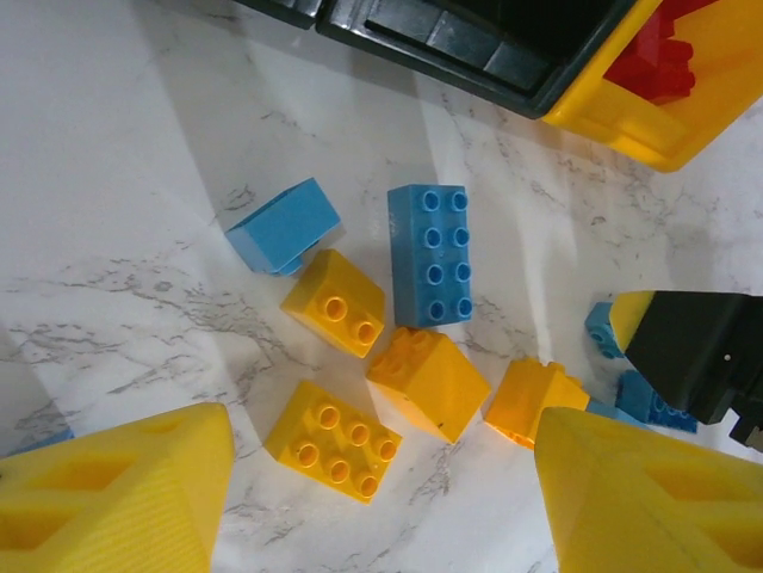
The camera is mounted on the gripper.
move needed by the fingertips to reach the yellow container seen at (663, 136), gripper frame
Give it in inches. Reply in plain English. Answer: Along the gripper's own axes, the yellow container seen at (663, 136) is offset from the fingertips by 6.2 in right, 0.6 in up and 8.1 in forward.
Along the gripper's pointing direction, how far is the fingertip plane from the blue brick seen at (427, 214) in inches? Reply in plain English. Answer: The approach-axis offset between the TCP and the blue brick seen at (427, 214) is 5.0 in.
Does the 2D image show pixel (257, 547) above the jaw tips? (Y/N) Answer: N.
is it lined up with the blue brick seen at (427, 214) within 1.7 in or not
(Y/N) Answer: Y
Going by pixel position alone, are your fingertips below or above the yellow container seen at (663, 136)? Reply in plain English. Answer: The fingertips appear below the yellow container seen at (663, 136) in the 2D image.
